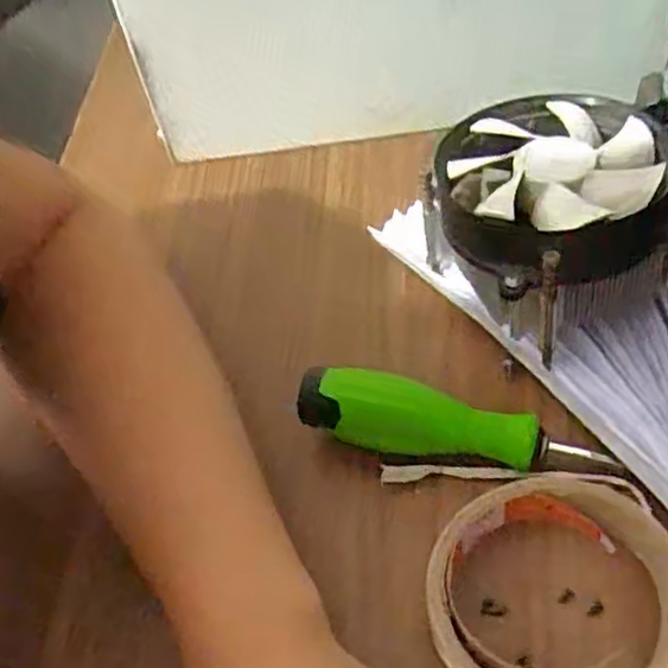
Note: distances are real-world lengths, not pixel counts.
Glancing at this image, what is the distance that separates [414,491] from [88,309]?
151mm

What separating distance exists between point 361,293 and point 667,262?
0.148 m

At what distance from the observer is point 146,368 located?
326 millimetres

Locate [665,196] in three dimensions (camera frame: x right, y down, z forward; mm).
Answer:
(121, -50, 273)

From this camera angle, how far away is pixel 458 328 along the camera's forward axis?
0.361 meters

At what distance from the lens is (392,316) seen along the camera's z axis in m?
0.379

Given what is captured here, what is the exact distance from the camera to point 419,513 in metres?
0.293

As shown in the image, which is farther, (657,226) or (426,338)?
(426,338)

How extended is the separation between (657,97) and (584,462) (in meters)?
0.209

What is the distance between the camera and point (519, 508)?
280 millimetres

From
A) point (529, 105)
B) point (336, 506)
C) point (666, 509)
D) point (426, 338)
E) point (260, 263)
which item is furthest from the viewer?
point (260, 263)

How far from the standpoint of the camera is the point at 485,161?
31.2 cm

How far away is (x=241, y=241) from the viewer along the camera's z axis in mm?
414

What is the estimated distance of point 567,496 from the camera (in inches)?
10.64

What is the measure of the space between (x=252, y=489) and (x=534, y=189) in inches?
6.14

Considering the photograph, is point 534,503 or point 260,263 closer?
point 534,503

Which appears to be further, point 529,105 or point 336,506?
point 529,105

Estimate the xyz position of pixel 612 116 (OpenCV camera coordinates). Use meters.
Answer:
(0.121, -0.093, 0.332)

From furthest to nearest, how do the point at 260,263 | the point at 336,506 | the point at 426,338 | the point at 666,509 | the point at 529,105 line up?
the point at 260,263 → the point at 426,338 → the point at 529,105 → the point at 336,506 → the point at 666,509

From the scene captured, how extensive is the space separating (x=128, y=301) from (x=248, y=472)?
9.2 centimetres

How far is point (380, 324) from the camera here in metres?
0.384

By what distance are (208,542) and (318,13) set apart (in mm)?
315

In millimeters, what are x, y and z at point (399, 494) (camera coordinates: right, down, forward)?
(26, 64, 300)
